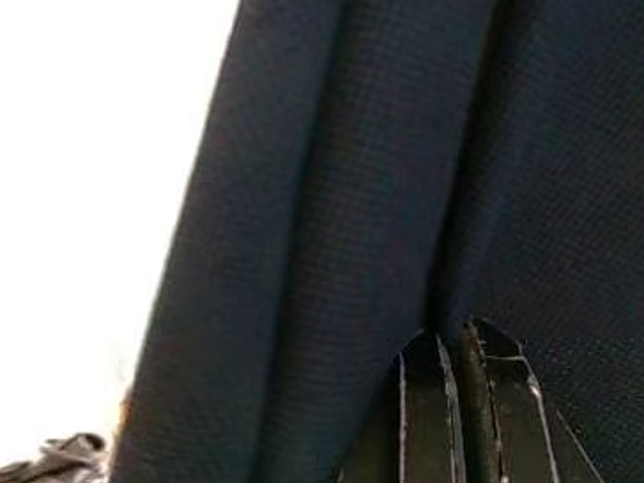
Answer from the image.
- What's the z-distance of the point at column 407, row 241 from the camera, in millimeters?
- It's roughly 83 mm from the lens.
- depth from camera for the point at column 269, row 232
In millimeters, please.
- Estimated at 75 mm.
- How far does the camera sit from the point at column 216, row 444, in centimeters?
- The camera is 7.7 cm from the point at column 216, row 444.
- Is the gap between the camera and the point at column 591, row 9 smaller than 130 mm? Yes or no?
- Yes.
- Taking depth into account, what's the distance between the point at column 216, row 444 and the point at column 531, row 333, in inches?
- Roughly 1.8 in in a straight line.
